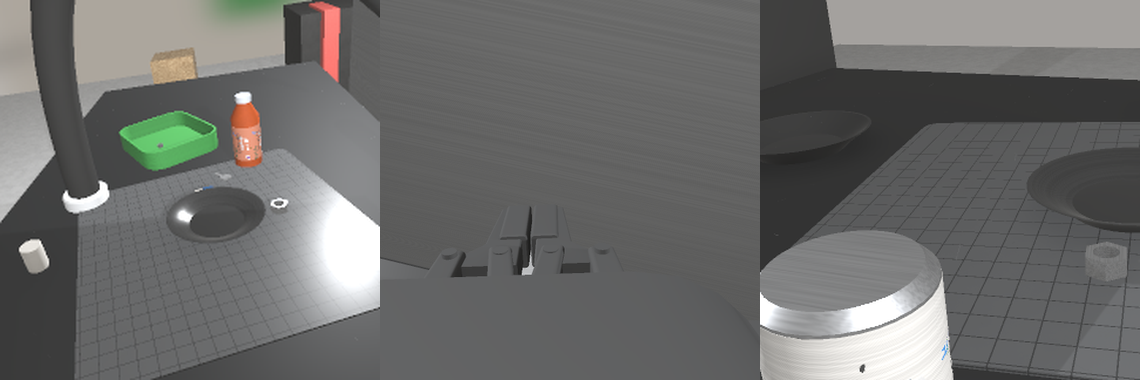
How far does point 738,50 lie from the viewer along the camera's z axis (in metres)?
0.250

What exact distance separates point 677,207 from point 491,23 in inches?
10.74

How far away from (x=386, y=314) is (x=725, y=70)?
0.263m

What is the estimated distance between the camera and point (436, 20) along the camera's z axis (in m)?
0.271

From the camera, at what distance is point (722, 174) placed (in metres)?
0.364

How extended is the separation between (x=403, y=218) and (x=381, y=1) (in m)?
0.436

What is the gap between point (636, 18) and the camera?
24.2cm

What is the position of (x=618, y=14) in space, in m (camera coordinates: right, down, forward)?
(0.030, -0.108, 0.242)

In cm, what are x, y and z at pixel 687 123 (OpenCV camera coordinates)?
(9.3, -5.2, 31.5)

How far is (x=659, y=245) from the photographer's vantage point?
0.528 meters

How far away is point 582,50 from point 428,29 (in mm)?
114

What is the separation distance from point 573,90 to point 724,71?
10.8 cm

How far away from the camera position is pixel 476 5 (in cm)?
25.5

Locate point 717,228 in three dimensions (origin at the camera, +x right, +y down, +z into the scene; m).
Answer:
(0.168, 0.044, 0.455)

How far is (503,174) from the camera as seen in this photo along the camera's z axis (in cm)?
44.4

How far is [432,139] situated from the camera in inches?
16.10

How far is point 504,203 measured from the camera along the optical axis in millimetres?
511
